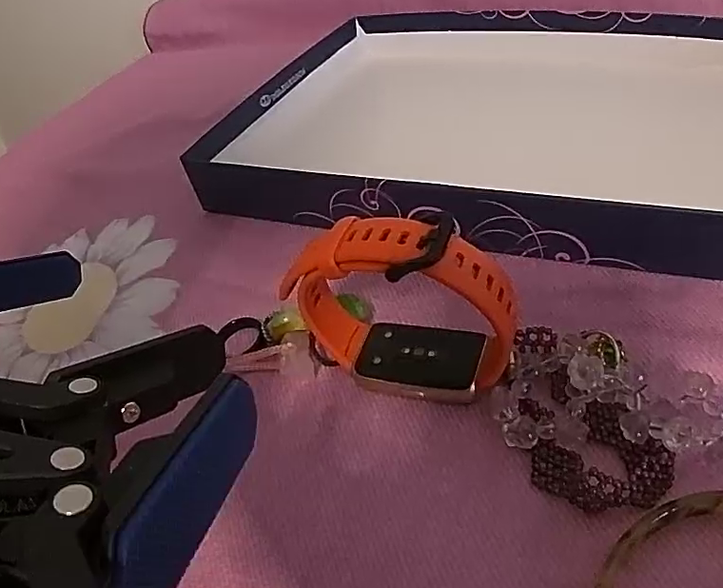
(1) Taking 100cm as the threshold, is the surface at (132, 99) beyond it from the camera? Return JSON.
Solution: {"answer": false}
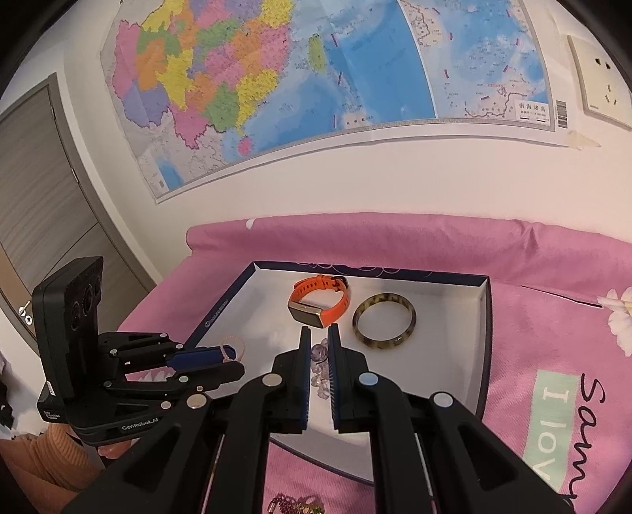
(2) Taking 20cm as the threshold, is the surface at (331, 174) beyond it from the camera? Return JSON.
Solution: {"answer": true}
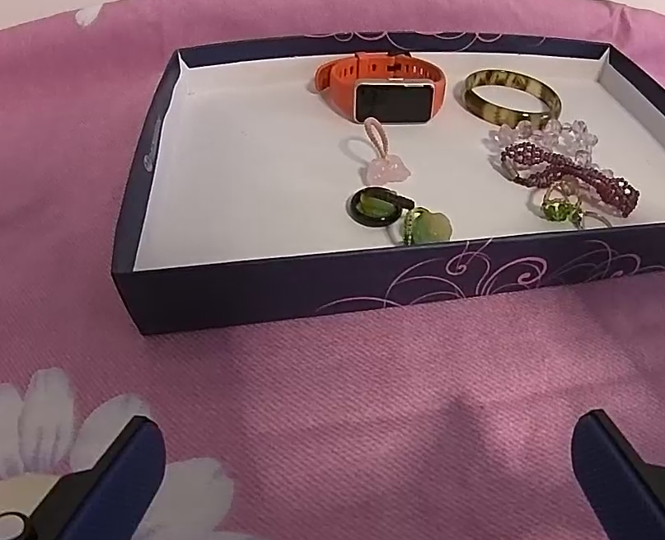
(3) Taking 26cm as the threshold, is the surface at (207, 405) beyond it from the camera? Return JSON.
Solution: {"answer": false}
